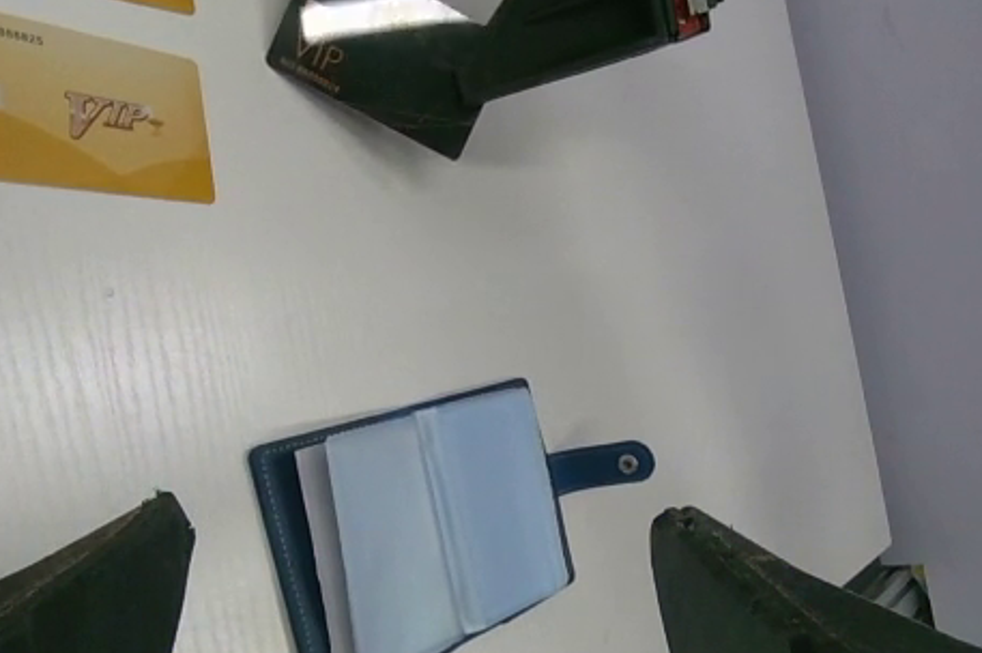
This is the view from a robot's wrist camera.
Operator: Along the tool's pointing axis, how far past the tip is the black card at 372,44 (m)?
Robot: About 0.249 m, forward only.
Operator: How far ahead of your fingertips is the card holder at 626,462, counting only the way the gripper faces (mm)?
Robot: 167 mm or so.
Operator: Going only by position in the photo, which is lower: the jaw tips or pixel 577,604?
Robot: In the photo, pixel 577,604 appears lower than the jaw tips.
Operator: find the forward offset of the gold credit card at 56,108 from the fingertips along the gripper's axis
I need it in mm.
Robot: Roughly 164 mm.
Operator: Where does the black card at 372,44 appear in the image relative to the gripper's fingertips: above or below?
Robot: The black card at 372,44 appears above the gripper's fingertips in the image.
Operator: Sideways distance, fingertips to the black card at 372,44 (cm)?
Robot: 2.7 cm left, more or less.
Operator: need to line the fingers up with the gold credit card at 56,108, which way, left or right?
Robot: Left, that's it.
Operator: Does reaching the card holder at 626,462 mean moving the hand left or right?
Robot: I'm going with right.
